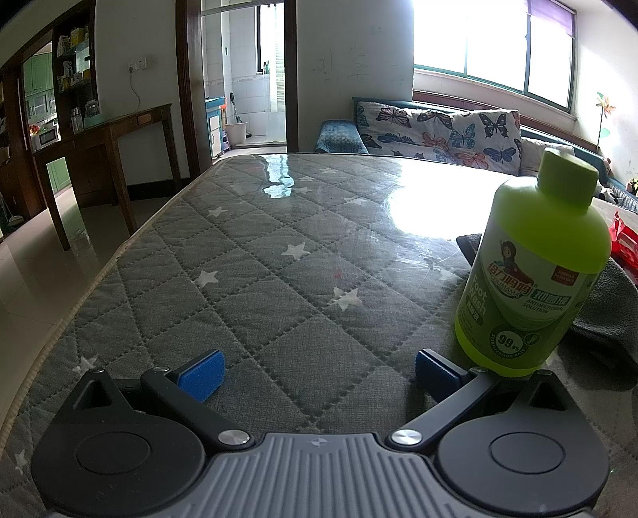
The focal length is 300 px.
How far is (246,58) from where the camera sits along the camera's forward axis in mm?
3313

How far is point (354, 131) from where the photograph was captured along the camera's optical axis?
140.8 centimetres

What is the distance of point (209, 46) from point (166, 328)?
179.96 inches

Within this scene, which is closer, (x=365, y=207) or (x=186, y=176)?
(x=365, y=207)

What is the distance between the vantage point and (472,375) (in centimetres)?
9.3

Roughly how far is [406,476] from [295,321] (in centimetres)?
13.8

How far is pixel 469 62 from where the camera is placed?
1979 mm

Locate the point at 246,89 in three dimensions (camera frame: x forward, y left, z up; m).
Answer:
(3.539, 1.047, 2.758)

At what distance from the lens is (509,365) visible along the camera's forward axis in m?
0.127

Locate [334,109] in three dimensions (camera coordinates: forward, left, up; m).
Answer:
(1.784, -0.103, 1.171)

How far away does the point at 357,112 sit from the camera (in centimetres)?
162.3

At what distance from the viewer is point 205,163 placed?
216.2 centimetres

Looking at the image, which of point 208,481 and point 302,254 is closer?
point 208,481

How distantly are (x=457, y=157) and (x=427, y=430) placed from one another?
1.939m

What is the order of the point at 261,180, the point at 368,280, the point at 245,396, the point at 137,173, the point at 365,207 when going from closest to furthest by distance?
the point at 245,396, the point at 368,280, the point at 365,207, the point at 261,180, the point at 137,173

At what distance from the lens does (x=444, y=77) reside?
2.049 m

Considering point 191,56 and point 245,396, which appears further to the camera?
point 191,56

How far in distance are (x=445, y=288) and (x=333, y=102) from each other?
77.71 inches

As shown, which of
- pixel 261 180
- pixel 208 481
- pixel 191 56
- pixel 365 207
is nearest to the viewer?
pixel 208 481

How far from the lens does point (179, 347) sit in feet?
0.529

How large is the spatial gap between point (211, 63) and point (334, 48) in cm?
274.7

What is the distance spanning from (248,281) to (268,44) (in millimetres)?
4425

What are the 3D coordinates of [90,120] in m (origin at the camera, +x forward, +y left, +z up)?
(1.582, 1.849, 1.295)
